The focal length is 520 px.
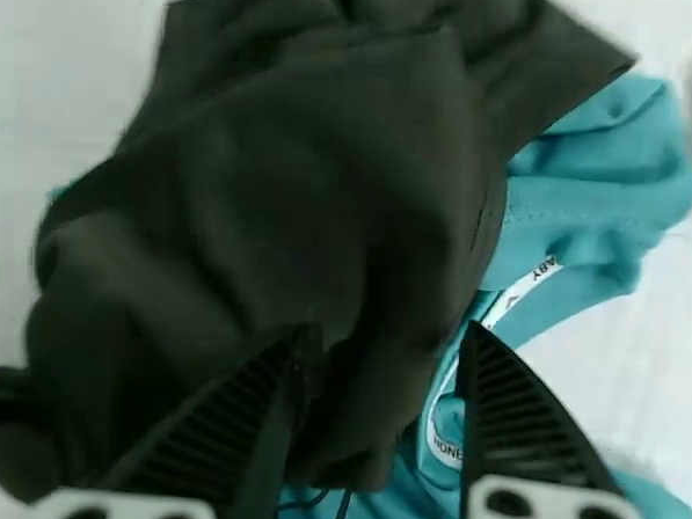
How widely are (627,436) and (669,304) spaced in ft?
0.154

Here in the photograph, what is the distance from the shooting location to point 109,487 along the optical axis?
0.079 metres

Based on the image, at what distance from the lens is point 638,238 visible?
5.53 inches

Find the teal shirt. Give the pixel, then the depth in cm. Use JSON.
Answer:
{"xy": [580, 219], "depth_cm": 14.0}

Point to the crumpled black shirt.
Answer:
(291, 196)

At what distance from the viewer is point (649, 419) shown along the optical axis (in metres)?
0.174

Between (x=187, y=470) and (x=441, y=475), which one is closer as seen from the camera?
(x=187, y=470)

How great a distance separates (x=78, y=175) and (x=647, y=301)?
20.2cm

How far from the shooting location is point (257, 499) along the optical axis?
0.091 m

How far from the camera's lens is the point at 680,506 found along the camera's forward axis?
163mm

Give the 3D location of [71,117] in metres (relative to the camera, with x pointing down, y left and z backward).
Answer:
(-0.051, 0.100, -0.192)

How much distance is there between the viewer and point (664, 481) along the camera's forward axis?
0.580ft

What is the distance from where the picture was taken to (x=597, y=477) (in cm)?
8.1

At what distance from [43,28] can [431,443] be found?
19.7 centimetres

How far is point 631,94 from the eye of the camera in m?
0.141

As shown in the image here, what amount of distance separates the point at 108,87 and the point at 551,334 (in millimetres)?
175

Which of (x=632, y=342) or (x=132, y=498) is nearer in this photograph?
(x=132, y=498)

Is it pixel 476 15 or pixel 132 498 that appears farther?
pixel 476 15

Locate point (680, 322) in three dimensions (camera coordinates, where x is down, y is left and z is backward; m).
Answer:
(0.020, -0.106, -0.167)
